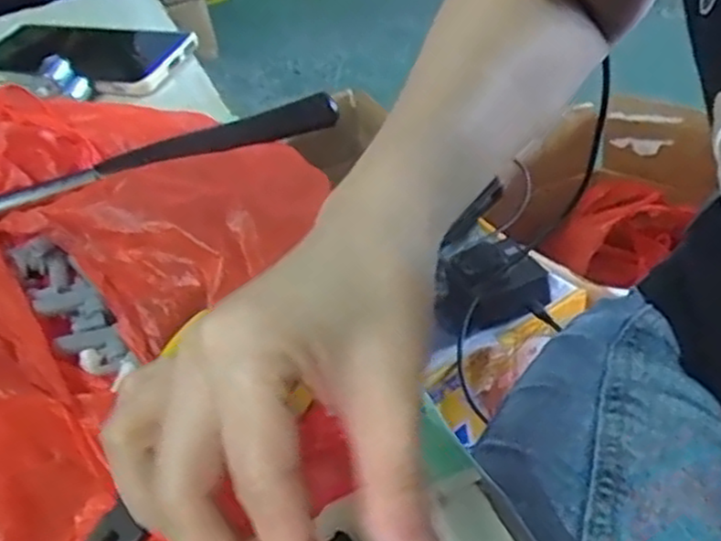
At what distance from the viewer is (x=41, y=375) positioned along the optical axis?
0.891 feet

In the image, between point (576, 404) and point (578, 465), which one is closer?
point (578, 465)

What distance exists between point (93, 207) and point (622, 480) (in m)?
0.246

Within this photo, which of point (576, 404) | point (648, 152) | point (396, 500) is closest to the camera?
point (396, 500)

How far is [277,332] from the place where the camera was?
0.613 ft

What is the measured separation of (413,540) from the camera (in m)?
0.184

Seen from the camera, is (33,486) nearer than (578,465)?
Yes

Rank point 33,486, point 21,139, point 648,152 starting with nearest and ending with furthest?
1. point 33,486
2. point 21,139
3. point 648,152

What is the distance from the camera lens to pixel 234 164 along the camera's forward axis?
0.354m

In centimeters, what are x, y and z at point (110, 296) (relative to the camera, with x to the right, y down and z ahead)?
(-10.6, 1.1, 30.0)

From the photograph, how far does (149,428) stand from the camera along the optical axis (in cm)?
20.1

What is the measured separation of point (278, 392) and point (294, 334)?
16 mm

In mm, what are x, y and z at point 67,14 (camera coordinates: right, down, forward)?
(-245, -215, 592)

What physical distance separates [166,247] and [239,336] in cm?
13.8

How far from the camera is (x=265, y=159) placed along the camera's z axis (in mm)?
355

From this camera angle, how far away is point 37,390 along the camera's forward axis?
261 millimetres

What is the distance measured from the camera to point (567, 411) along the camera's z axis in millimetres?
316

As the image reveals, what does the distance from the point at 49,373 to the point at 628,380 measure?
23.7cm

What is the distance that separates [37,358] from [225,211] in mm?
100

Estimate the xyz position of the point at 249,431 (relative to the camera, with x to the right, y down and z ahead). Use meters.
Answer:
(-0.028, 0.040, 0.180)

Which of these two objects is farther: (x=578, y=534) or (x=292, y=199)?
(x=292, y=199)

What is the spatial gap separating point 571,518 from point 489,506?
4.6 centimetres

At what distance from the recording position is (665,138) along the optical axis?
888 mm
